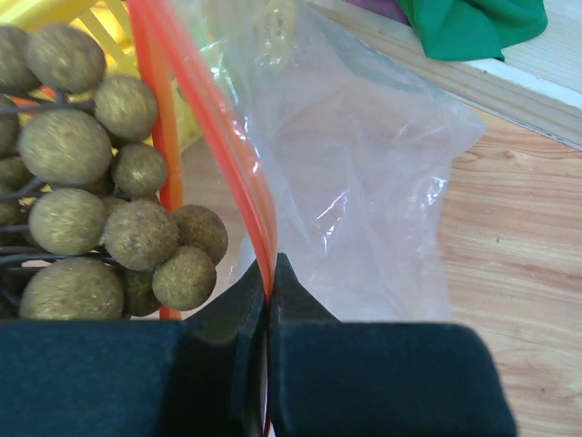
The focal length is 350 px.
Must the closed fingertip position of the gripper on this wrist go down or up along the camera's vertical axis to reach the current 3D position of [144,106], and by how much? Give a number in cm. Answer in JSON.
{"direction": "up", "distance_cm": 5.8}

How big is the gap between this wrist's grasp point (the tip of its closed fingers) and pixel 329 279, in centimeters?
18.5

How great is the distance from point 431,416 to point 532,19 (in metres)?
0.46

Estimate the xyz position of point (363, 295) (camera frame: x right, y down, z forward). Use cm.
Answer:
(6.8, 7.2, 32.2)

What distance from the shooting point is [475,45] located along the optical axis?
1.058ft

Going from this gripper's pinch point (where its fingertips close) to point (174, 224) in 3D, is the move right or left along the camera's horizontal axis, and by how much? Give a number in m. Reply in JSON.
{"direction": "left", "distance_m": 0.033}

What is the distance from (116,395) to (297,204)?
312mm

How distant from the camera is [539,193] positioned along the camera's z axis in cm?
34.7

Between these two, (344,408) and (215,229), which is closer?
(344,408)

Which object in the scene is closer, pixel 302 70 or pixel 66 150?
pixel 66 150

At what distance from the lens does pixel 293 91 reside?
0.36 metres

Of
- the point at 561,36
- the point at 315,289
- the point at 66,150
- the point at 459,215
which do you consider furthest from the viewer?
the point at 561,36

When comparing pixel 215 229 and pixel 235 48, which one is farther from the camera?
pixel 235 48

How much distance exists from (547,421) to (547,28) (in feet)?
1.28

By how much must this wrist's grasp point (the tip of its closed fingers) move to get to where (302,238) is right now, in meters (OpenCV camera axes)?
(0.020, 0.001, 0.184)

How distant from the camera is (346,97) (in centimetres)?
35.3

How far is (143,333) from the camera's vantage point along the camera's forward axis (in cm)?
3.3

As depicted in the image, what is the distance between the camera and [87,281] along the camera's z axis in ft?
0.36

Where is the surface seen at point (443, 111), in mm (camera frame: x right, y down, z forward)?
(153, -103, 348)

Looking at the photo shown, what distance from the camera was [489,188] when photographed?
35.1 centimetres

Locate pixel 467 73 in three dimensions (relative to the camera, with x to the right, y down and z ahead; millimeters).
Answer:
(170, -135, 332)

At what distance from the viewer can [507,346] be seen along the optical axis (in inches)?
12.59

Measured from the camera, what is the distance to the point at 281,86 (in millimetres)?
363

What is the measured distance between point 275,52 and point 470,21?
0.19 m

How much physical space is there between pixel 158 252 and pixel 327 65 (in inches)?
11.90

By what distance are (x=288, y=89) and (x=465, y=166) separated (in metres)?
0.20

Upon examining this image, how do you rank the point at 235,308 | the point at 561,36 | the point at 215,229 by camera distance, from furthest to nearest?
the point at 561,36 > the point at 215,229 > the point at 235,308
